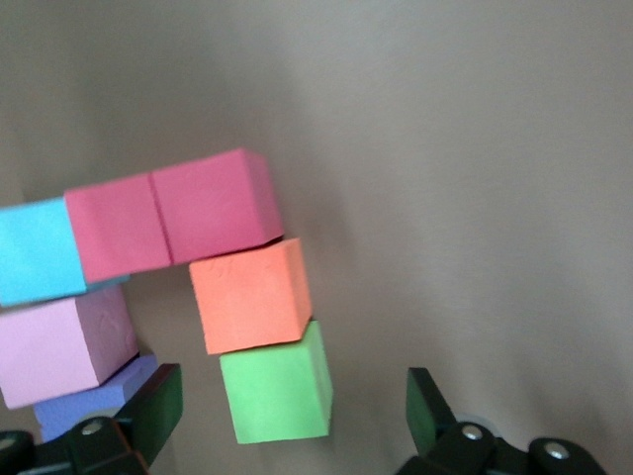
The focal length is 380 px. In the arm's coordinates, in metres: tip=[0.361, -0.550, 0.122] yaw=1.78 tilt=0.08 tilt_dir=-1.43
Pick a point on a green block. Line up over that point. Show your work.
Green block: at (278, 385)
Going straight down, the gripper lands at: (320, 309)
Gap right in the image ≈ -0.021 m
Gap up in the image ≈ -0.032 m
Image right, in the arm's axes = (cos(yaw), sin(yaw)) = (cos(1.78), sin(1.78)) = (-0.208, 0.978)
Image up, in the arm's axes = (-sin(yaw), cos(yaw)) = (-0.978, -0.208)
Move = gap right × image right + gap up × image up = -0.021 × (-0.208, 0.978) + (-0.032) × (-0.978, -0.208) = (0.036, -0.014) m
Target = tip + move = (0.361, -0.550) + (0.036, -0.014) = (0.397, -0.564) m
Distance to move = √(0.036² + (-0.014)²) = 0.039 m
Lined up to begin with (within 0.02 m)? 0.039 ≥ 0.02, so no
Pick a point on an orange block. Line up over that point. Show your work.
Orange block: at (251, 292)
Going straight down, the gripper lands at: (320, 309)
Gap right in the image ≈ -0.036 m
Gap up in the image ≈ 0.026 m
Image right, in the arm's axes = (cos(yaw), sin(yaw)) = (cos(1.78), sin(1.78)) = (-0.208, 0.978)
Image up, in the arm's axes = (-sin(yaw), cos(yaw)) = (-0.978, -0.208)
Move = gap right × image right + gap up × image up = -0.036 × (-0.208, 0.978) + 0.026 × (-0.978, -0.208) = (-0.018, -0.041) m
Target = tip + move = (0.361, -0.550) + (-0.018, -0.041) = (0.343, -0.591) m
Distance to move = √((-0.018)² + (-0.041)²) = 0.045 m
Lined up to begin with (within 0.02 m)? 0.045 ≥ 0.02, so no
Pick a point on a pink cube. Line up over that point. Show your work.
Pink cube: at (115, 218)
Going straight down, the gripper lands at: (320, 309)
Gap right in the image ≈ -0.121 m
Gap up in the image ≈ 0.073 m
Image right, in the arm's axes = (cos(yaw), sin(yaw)) = (cos(1.78), sin(1.78)) = (-0.208, 0.978)
Image up, in the arm's axes = (-sin(yaw), cos(yaw)) = (-0.978, -0.208)
Move = gap right × image right + gap up × image up = -0.121 × (-0.208, 0.978) + 0.073 × (-0.978, -0.208) = (-0.046, -0.134) m
Target = tip + move = (0.361, -0.550) + (-0.046, -0.134) = (0.315, -0.684) m
Distance to move = √((-0.046)² + (-0.134)²) = 0.142 m
Lined up to begin with (within 0.02 m)? 0.142 ≥ 0.02, so no
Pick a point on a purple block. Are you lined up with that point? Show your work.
Purple block: at (57, 415)
Going straight down, the gripper lands at: (320, 309)
Gap right in the image ≈ -0.167 m
Gap up in the image ≈ -0.054 m
Image right, in the arm's axes = (cos(yaw), sin(yaw)) = (cos(1.78), sin(1.78)) = (-0.208, 0.978)
Image up, in the arm's axes = (-sin(yaw), cos(yaw)) = (-0.978, -0.208)
Move = gap right × image right + gap up × image up = -0.167 × (-0.208, 0.978) + (-0.054) × (-0.978, -0.208) = (0.088, -0.152) m
Target = tip + move = (0.361, -0.550) + (0.088, -0.152) = (0.449, -0.702) m
Distance to move = √(0.088² + (-0.152)²) = 0.176 m
Lined up (within 0.02 m)? 0.176 ≥ 0.02, so no
